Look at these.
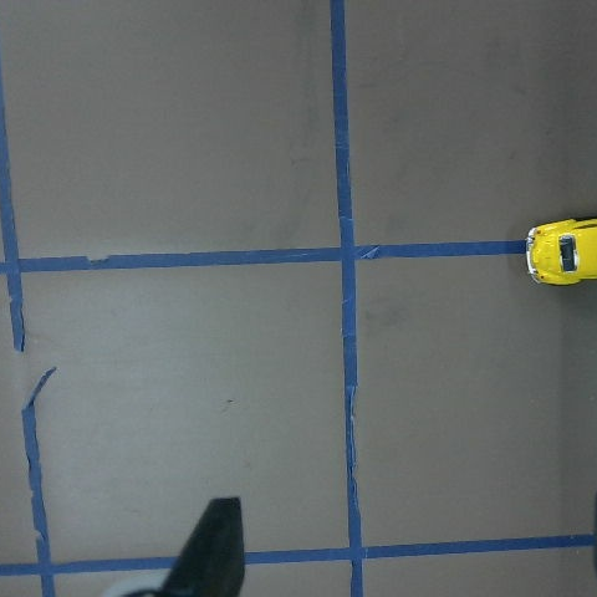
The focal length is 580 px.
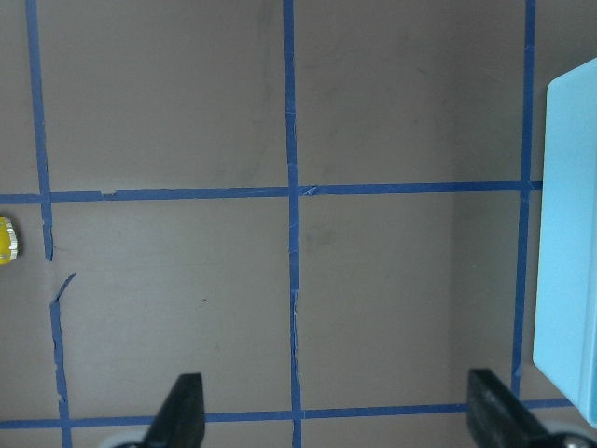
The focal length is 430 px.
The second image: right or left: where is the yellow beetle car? left
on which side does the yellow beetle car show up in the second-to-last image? right
